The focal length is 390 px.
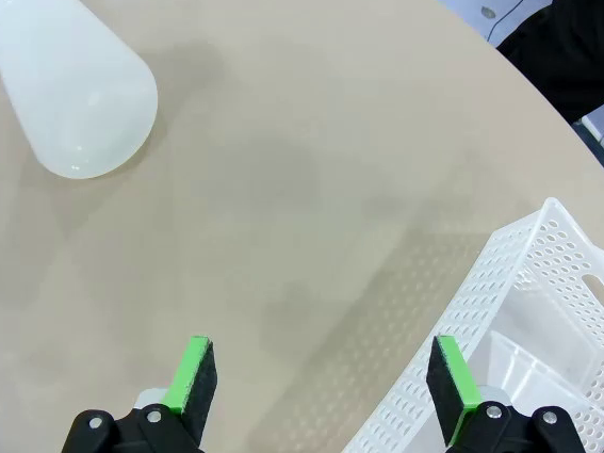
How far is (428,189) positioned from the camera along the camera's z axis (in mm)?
292

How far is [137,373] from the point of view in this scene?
237 mm

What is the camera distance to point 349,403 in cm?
25.6

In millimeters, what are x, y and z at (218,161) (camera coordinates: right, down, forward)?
(-59, -46, 268)

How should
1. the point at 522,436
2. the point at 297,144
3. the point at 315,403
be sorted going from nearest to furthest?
1. the point at 522,436
2. the point at 315,403
3. the point at 297,144

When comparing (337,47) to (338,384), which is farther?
(337,47)

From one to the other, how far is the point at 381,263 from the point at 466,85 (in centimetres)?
18.6

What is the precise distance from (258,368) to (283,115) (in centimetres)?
18.3

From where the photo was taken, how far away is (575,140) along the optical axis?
33.5 centimetres

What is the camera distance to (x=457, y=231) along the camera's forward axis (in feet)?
0.95

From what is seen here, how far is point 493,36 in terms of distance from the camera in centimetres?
143.4

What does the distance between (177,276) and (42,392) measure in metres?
0.14

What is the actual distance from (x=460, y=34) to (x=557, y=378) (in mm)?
346

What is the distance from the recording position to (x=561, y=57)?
0.64 metres

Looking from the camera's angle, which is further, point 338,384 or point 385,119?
point 385,119

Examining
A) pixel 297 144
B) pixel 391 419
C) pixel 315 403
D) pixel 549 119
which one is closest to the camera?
pixel 391 419

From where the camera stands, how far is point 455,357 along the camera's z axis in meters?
0.11

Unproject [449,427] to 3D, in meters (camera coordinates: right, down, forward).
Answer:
(0.043, 0.060, 0.098)

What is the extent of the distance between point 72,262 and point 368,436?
240 mm

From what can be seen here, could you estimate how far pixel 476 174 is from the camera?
30.2 centimetres

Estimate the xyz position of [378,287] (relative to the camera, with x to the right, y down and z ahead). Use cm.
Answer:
(5.5, 4.4, 27.3)

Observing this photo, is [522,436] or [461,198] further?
[461,198]

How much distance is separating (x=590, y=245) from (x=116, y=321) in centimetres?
34.4
